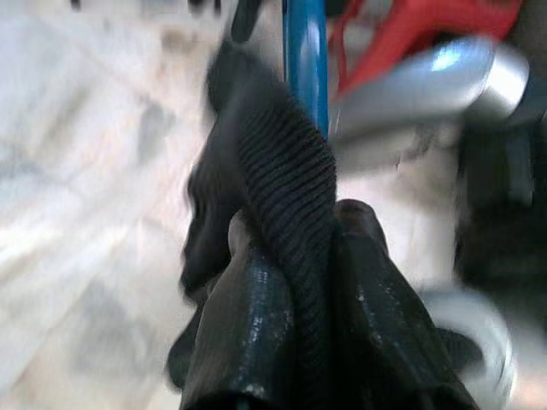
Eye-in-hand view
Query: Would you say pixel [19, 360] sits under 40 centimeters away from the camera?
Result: no
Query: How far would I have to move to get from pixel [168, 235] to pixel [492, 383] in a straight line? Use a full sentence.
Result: Going straight from pixel [168, 235] to pixel [492, 383] covers 71.3 centimeters.
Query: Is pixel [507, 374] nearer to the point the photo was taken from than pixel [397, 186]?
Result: yes
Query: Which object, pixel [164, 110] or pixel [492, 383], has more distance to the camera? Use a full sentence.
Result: Of pixel [164, 110] and pixel [492, 383], the one farther from the camera is pixel [164, 110].
